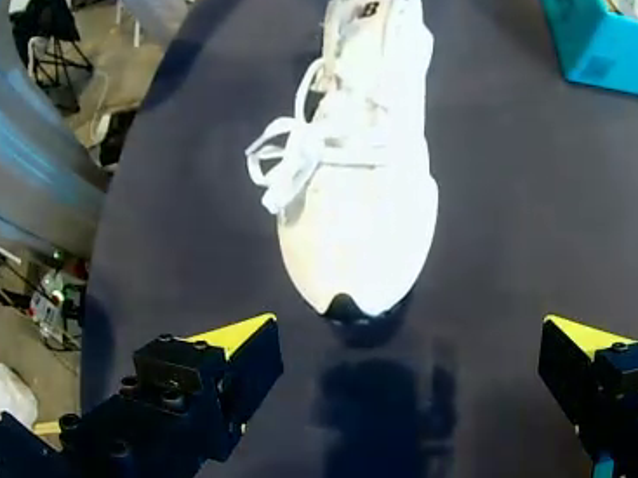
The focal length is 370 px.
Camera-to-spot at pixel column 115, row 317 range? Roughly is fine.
About 42 cm.

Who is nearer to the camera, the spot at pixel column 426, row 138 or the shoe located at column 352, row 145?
The shoe located at column 352, row 145.

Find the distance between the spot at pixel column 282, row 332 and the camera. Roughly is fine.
About 38 cm.

